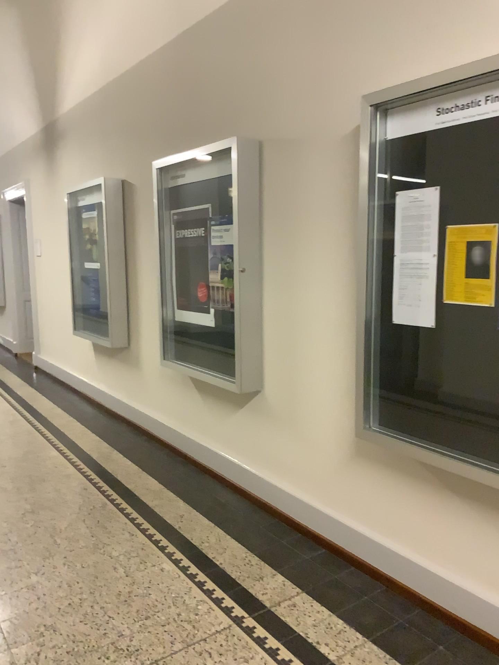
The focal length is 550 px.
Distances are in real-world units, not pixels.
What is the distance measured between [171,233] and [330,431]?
1967 millimetres

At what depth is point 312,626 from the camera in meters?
2.32

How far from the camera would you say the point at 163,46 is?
13.5ft

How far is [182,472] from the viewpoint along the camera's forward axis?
3949 millimetres

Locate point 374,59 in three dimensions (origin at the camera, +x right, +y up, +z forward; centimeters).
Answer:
(55, 117, 244)

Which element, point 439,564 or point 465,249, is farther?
point 439,564

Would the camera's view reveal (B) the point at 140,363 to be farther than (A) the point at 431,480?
Yes

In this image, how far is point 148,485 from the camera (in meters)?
3.71

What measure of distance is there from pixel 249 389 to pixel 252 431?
0.27 metres

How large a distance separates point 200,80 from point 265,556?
2957mm

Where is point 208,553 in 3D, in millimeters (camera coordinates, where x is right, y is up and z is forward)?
(-209, -1179, 2865)

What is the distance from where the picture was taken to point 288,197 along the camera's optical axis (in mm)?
3031

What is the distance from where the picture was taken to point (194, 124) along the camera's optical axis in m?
3.77

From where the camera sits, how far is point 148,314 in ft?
15.0

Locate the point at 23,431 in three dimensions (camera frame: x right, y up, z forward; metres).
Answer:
(-1.97, -0.93, 4.86)

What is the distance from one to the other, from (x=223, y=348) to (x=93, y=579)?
1.57 m

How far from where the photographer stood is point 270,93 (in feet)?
10.1

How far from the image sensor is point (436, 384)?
2.24 metres

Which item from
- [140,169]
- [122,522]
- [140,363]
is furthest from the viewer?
[140,363]

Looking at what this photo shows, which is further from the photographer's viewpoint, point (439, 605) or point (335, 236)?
point (335, 236)

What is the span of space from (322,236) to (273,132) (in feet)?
2.33

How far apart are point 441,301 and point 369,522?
117 cm

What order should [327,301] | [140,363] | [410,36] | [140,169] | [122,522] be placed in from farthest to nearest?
[140,363] > [140,169] > [122,522] > [327,301] > [410,36]
